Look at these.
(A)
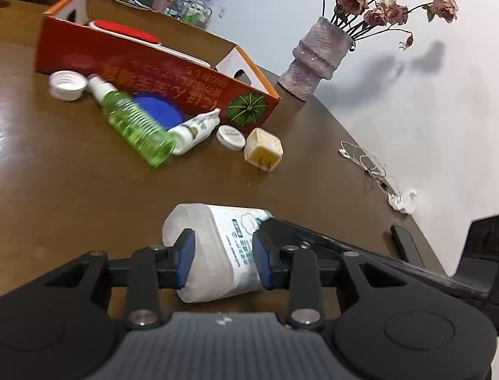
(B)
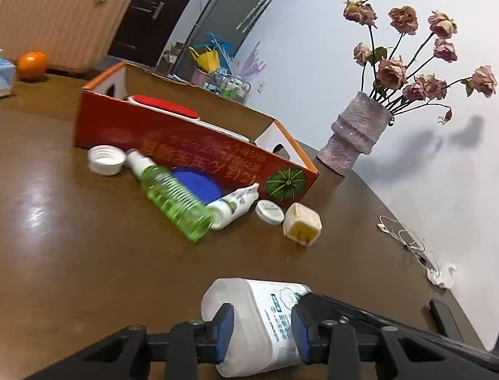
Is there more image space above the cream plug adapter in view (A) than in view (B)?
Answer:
no
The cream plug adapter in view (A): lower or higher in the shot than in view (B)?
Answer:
higher
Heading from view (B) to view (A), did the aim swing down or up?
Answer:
down
